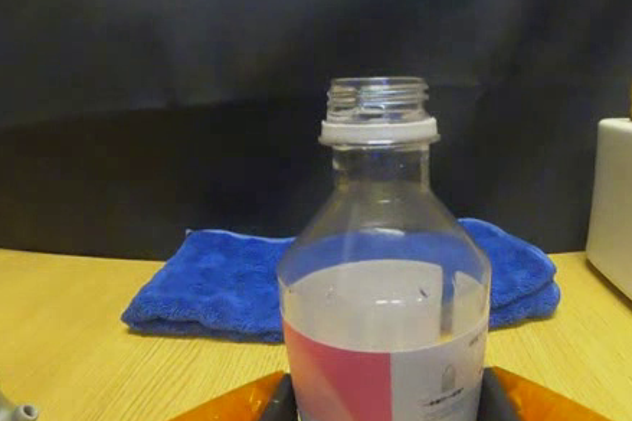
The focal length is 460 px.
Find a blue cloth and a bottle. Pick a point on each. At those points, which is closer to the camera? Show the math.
Blue cloth: pixel (206, 296), depth ≈ 32.3 cm
Bottle: pixel (386, 271), depth ≈ 10.5 cm
Depths: 10.5 < 32.3
Closer: bottle
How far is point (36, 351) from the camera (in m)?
0.25
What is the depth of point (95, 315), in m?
0.33
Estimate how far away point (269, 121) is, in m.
0.43
